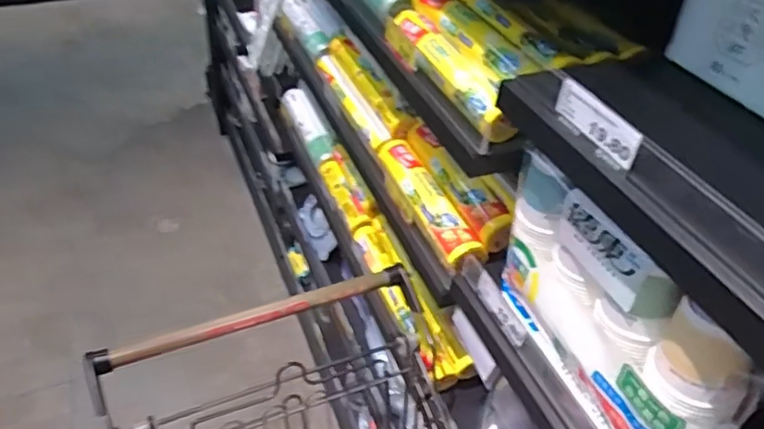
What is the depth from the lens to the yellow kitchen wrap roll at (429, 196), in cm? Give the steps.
Edge pixels: (380, 145), (464, 257)
Actual span across the view ≈ 20.6 cm
Span in pixels = √((464 - 380)² + (257 - 145)²) = 140 px
Focal length ≈ 600 px
Depth = focal length × actual span / span in pixels = 600 × 20.6 / 140 = 88.3 cm
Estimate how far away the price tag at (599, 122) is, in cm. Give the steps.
Edge pixels: (559, 90), (635, 156)
Actual span across the view ≈ 8.3 cm
Span in pixels = √((635 - 559)² + (156 - 90)²) = 101 px
Depth = focal length × actual span / span in pixels = 600 × 8.3 / 101 = 49.3 cm
